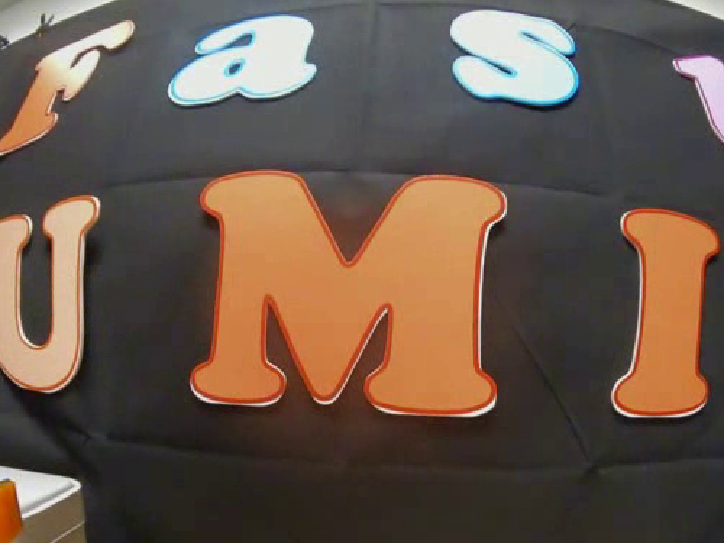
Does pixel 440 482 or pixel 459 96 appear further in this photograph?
pixel 459 96

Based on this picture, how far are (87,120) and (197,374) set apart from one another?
1.743ft

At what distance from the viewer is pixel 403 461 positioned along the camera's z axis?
0.53 metres

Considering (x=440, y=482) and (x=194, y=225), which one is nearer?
(x=440, y=482)

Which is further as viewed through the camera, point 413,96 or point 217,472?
point 413,96

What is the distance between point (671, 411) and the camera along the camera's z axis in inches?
20.30

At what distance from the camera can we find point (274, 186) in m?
0.60

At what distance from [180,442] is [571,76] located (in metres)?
0.87

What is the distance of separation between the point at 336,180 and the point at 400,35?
0.34 m

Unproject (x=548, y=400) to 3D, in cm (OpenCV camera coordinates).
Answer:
(23.8, 17.8, 53.3)

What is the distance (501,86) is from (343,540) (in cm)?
79.1

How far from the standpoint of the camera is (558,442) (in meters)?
0.52

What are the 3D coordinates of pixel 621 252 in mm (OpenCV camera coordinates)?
(355, -46, 571)

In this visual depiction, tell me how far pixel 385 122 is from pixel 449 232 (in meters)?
0.21

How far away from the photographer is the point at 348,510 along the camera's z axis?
524 millimetres

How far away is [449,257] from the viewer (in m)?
0.57

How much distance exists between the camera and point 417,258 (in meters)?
0.57

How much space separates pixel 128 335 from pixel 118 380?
70 mm

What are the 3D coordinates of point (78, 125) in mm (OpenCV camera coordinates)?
(-475, -315, 654)

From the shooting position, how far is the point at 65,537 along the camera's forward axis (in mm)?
350

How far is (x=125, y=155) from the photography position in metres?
0.63
